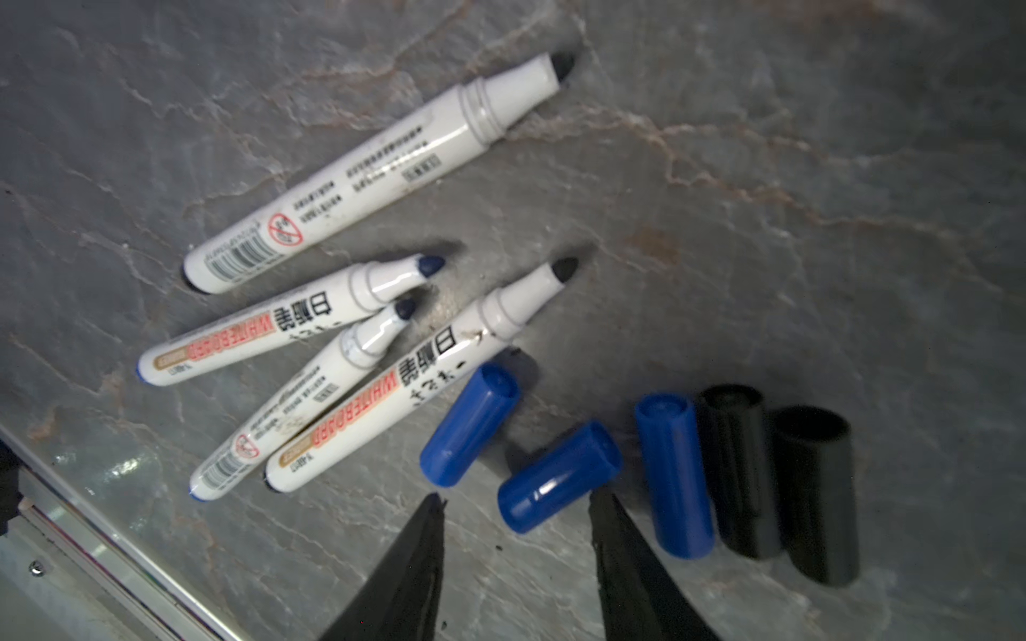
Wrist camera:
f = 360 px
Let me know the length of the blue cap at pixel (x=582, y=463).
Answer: Around 3.7 centimetres.
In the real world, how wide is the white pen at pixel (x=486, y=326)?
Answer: Around 1.3 centimetres.
